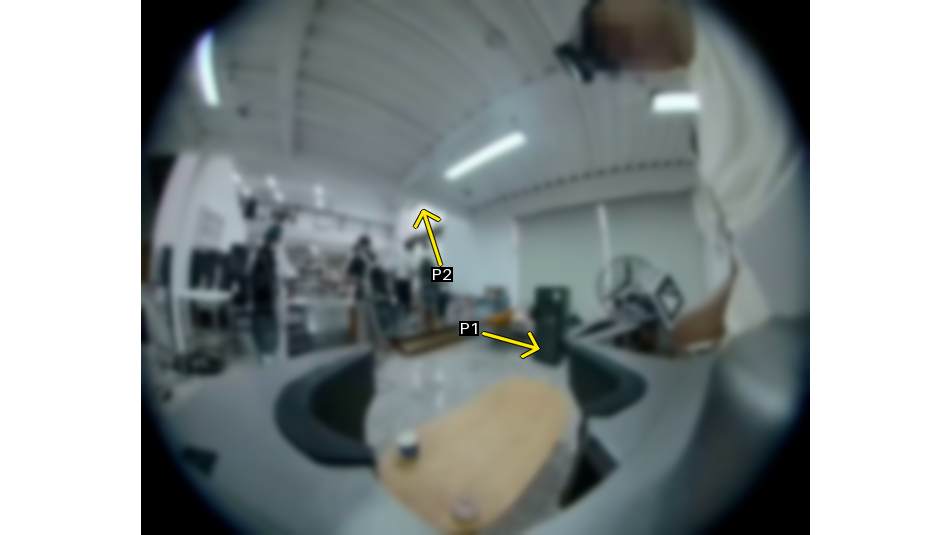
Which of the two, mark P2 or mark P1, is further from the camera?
mark P2
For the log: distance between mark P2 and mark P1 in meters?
6.21
